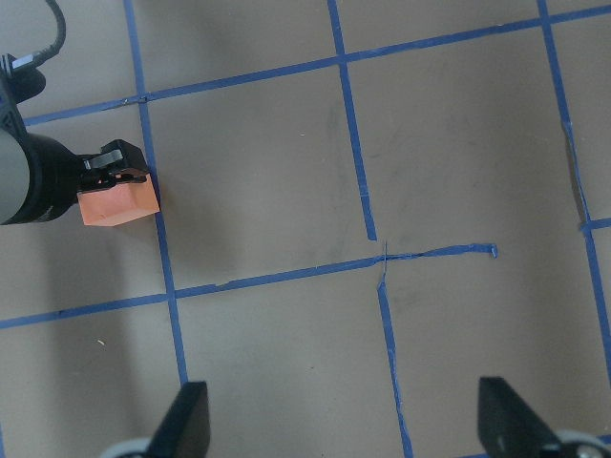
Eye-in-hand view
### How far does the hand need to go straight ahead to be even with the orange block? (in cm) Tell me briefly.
About 30.2 cm along the axis.

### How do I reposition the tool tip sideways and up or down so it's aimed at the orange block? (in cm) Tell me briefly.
Shift it 20.6 cm to the left and 5.3 cm up.

